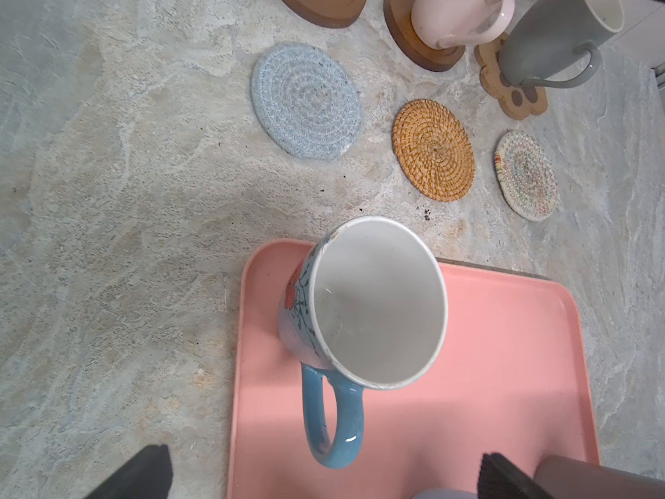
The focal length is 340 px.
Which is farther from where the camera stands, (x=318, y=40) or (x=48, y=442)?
(x=318, y=40)

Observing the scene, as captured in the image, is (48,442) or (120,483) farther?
(48,442)

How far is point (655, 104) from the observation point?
665 millimetres

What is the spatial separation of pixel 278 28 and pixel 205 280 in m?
0.229

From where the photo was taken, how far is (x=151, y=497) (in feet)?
0.261

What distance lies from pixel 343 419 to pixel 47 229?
0.207 meters

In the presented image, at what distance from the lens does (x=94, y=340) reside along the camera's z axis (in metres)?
0.203

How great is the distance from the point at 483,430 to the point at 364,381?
0.730 ft

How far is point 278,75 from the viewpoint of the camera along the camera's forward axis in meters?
0.301

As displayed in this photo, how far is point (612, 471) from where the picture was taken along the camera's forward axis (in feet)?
0.958

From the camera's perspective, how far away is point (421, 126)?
1.203 ft

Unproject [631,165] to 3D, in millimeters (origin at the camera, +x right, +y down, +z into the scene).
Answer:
(478, -123, 564)

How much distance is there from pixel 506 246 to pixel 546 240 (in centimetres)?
7.5

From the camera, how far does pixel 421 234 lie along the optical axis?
1.106 ft

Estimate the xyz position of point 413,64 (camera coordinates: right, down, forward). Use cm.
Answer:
(8.9, -19.0, 39.1)

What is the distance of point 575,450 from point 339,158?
376 millimetres

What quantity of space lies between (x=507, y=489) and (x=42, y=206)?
0.880ft

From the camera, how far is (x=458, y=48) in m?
0.415

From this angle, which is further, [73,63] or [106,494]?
[73,63]

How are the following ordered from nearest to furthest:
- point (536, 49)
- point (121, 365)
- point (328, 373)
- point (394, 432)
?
point (328, 373) < point (121, 365) < point (394, 432) < point (536, 49)

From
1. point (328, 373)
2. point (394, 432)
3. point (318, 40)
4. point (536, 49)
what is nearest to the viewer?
point (328, 373)

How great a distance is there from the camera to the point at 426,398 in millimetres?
293

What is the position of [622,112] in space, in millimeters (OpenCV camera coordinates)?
(485, -213, 596)
